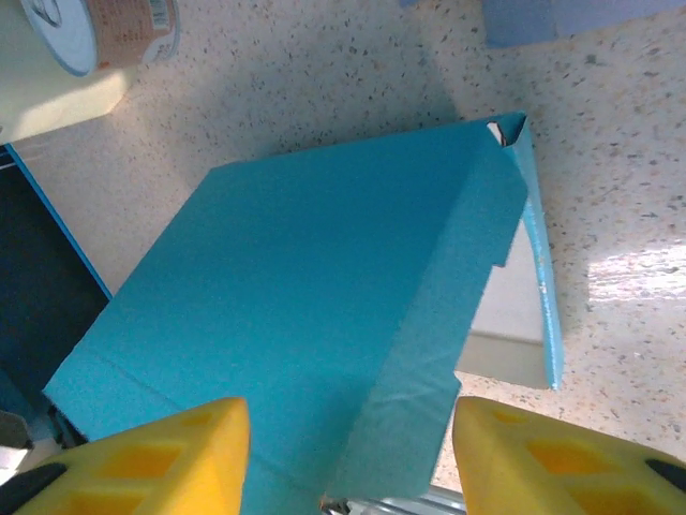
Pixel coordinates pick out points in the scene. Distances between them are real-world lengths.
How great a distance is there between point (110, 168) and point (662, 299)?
0.493m

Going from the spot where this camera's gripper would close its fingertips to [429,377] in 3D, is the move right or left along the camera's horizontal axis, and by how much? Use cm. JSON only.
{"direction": "right", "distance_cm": 2.4}

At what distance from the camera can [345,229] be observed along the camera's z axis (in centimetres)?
15.7

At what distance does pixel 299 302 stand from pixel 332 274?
15mm

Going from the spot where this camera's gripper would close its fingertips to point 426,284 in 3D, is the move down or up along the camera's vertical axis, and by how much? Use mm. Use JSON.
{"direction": "up", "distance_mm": 28}

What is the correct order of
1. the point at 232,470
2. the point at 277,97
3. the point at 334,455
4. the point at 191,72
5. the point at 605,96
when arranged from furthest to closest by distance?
the point at 191,72, the point at 277,97, the point at 605,96, the point at 334,455, the point at 232,470

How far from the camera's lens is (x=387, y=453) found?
113 millimetres

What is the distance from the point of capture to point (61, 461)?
0.065 metres

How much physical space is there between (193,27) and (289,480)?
0.285 metres

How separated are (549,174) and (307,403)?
0.149 m

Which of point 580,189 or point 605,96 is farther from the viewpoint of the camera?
point 580,189

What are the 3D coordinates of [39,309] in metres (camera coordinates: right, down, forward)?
(-0.485, 0.076, 0.660)

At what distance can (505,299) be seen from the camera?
0.773 ft

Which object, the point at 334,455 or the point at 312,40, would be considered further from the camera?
the point at 312,40

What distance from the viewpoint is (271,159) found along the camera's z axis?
9.18 inches

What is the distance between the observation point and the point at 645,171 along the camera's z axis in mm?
167

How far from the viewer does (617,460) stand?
0.063 m

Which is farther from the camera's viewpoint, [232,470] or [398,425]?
[398,425]

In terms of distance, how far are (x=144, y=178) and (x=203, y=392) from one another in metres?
0.337

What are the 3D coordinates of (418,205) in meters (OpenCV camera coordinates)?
(0.025, -0.019, 0.143)

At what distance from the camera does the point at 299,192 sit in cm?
19.3

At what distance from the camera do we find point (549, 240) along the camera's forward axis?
20.4 cm

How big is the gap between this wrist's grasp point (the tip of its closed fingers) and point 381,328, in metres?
0.033

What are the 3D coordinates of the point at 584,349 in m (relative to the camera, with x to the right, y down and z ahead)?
(0.128, 0.046, 0.221)

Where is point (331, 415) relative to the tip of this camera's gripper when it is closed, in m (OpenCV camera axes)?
(-0.005, 0.006, 0.019)

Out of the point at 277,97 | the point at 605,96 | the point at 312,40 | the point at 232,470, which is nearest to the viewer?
the point at 232,470

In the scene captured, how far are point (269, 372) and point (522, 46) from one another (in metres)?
0.162
